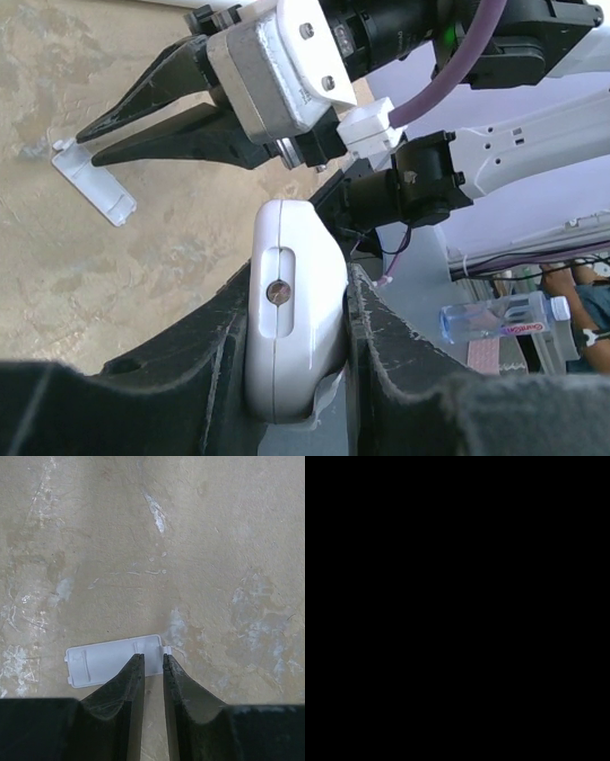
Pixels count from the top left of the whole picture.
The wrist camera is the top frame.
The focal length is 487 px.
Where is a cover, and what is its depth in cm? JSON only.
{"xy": [97, 183], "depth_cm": 29.7}
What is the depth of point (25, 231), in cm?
25.2
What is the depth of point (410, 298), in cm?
68.0
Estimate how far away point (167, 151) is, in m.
0.256
